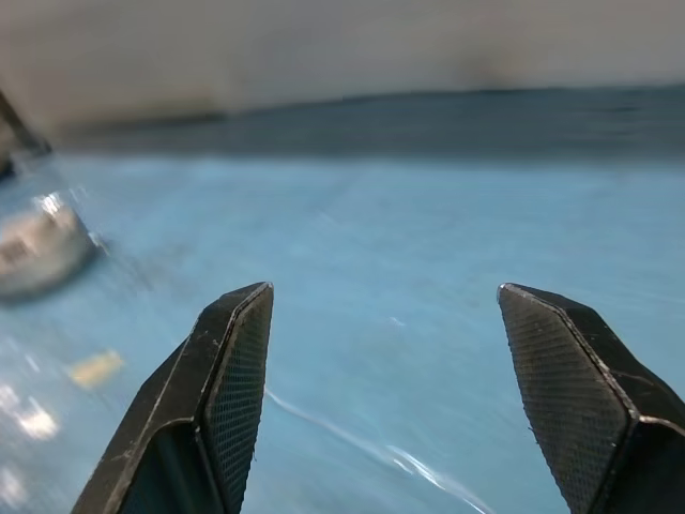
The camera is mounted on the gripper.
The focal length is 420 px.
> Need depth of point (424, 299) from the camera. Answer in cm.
23.8
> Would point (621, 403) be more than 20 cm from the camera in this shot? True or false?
False
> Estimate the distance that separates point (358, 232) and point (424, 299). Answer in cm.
9.8
